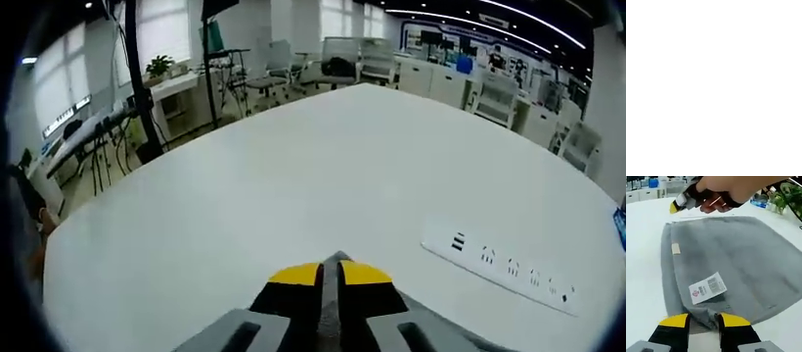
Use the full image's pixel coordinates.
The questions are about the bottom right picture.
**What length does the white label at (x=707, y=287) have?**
About 4.9 cm.

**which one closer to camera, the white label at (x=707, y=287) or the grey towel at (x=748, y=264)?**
The white label.

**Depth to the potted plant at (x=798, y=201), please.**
About 55.2 cm.

